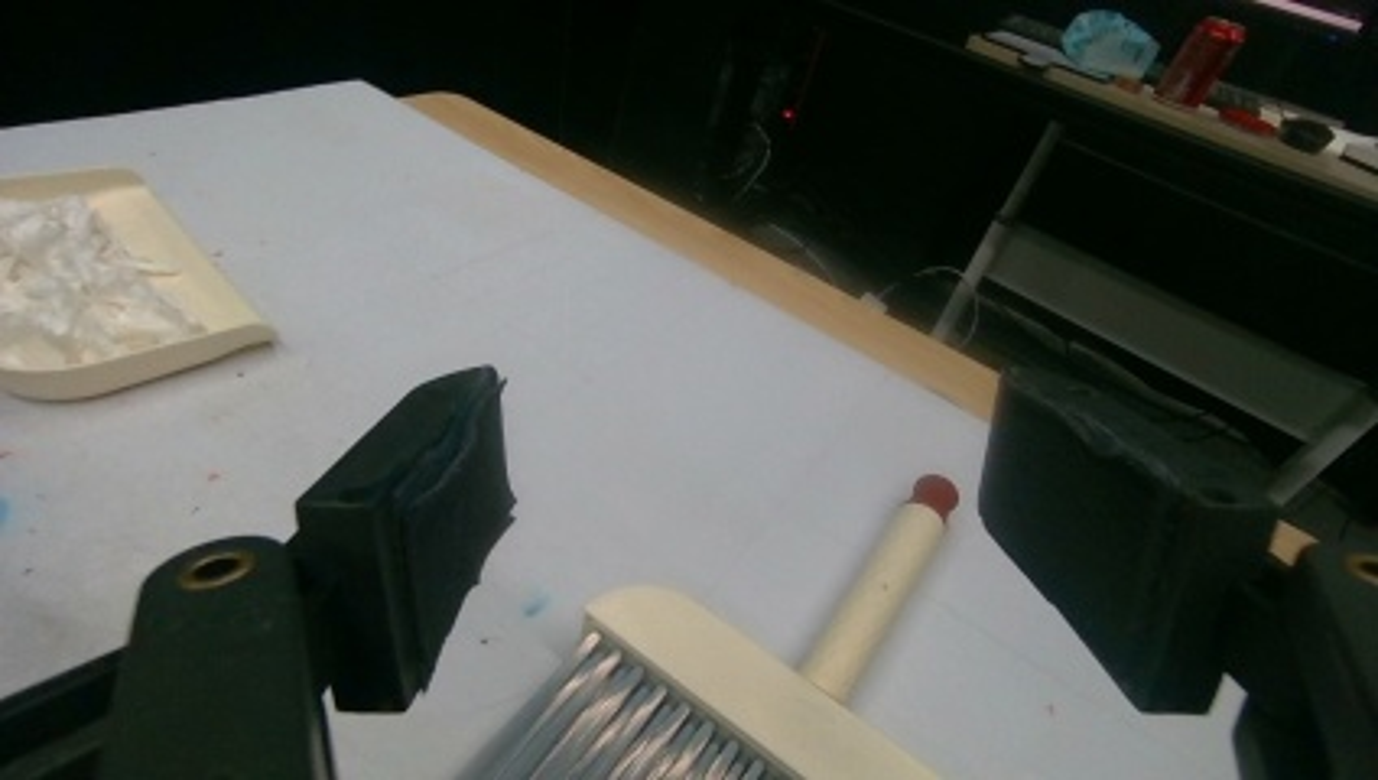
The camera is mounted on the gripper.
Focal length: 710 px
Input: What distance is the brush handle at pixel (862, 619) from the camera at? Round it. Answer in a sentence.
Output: From where the picture was taken, the brush handle at pixel (862, 619) is about 0.27 m away.
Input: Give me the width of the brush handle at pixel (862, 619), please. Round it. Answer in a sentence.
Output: Edge to edge, the brush handle at pixel (862, 619) spans 0.02 m.
